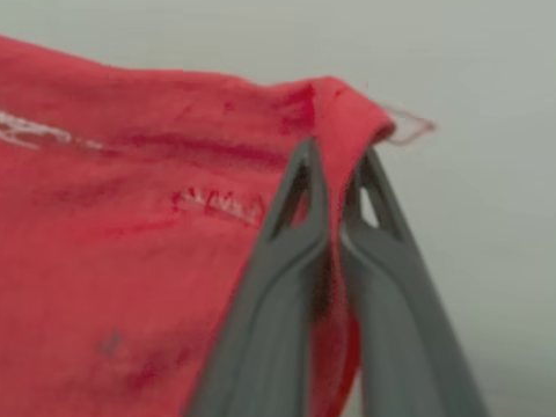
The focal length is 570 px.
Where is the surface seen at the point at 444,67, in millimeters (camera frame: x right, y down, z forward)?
(164, -139, 535)

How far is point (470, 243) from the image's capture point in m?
0.626

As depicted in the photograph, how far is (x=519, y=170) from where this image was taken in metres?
0.567

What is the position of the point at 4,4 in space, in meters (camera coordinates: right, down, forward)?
(-0.314, -0.234, 0.642)

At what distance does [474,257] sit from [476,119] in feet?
0.546

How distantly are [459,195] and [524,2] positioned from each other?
21.2 cm

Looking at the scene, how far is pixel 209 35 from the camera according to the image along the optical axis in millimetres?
589

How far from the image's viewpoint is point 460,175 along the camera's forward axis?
588mm

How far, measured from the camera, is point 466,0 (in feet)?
1.631

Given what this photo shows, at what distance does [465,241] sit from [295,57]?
10.89 inches

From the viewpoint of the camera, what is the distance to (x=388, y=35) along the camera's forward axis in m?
0.535

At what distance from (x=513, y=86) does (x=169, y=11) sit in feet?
1.192

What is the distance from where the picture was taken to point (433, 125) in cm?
56.8

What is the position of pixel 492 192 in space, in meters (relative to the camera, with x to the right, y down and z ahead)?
(0.227, -0.016, 0.588)

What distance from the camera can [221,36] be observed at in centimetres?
58.5

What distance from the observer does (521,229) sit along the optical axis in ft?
1.967
